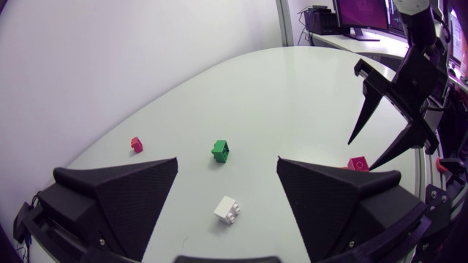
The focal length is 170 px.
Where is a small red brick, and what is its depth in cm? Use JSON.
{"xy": [137, 143], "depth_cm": 38.8}
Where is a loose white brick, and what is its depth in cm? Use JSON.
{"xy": [227, 210], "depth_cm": 20.3}
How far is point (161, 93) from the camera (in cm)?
70.0
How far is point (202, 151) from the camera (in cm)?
35.4
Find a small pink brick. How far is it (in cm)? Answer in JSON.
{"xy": [357, 162], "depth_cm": 20.6}
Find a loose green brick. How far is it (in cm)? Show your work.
Location: (221, 150)
Edge pixels: (220, 140), (220, 162)
Apparent size = 162 - 140 = 22 px
Physical size ≈ 4.2 cm
Depth = focal length * physical size / apparent size = 170 * 4.2 / 22 = 32.5 cm
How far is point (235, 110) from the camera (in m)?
0.450
